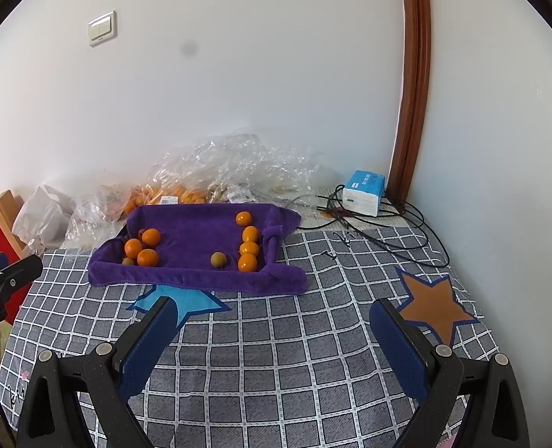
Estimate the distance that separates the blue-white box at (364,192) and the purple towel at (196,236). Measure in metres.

About 0.385 m

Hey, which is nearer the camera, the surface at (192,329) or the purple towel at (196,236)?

The surface at (192,329)

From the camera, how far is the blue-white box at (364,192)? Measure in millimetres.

About 522 mm

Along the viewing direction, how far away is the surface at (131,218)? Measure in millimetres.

About 475 mm

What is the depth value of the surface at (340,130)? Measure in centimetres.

About 59.4 cm

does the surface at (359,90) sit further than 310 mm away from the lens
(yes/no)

Yes

